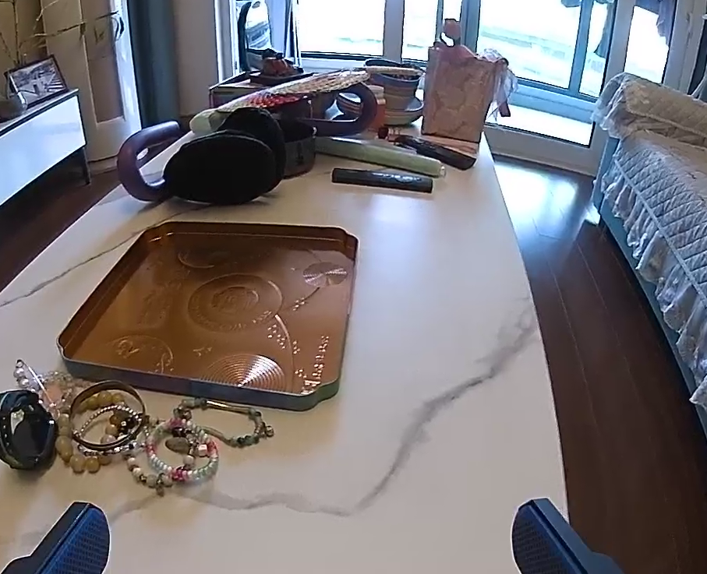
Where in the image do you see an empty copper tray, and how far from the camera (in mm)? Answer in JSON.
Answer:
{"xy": [220, 308], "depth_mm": 442}

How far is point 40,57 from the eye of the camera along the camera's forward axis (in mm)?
1425

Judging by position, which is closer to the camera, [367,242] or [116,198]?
[367,242]

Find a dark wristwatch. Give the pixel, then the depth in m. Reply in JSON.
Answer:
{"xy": [19, 430], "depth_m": 0.257}

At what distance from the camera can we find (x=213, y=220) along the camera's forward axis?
23.25 inches

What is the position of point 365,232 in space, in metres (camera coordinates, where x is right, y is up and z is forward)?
(0.014, 0.066, 0.578)

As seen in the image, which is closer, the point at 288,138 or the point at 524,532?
the point at 524,532

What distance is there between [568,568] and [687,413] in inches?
44.25

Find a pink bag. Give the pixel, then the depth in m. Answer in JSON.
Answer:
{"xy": [459, 91], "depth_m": 0.876}

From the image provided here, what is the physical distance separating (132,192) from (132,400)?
1.161ft

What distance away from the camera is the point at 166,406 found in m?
0.34

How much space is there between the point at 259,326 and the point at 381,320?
0.366 feet

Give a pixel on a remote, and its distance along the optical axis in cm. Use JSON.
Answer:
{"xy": [382, 181], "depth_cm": 69.7}

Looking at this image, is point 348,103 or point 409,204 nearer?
point 409,204

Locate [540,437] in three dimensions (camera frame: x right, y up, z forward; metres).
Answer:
(0.149, -0.112, 0.343)

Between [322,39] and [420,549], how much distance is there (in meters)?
3.79

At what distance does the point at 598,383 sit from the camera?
37.97 inches

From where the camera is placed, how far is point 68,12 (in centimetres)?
138.6

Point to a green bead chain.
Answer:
[227,420]

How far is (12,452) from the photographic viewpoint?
9.81 inches

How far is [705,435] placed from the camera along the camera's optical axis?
33.11 inches

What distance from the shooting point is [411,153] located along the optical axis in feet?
2.47
